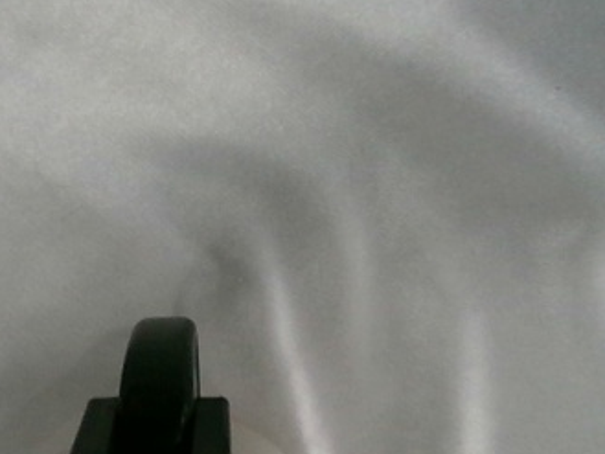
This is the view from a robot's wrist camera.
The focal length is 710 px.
What is the depth value of the point at (87,34)? -> 0.183 metres
What is the depth value of the black loop handle at (159,421)? -> 0.137 metres
What is the depth value of the point at (491,177)? -> 0.207 metres
What is the depth value of the point at (536,133)? -> 0.205 metres
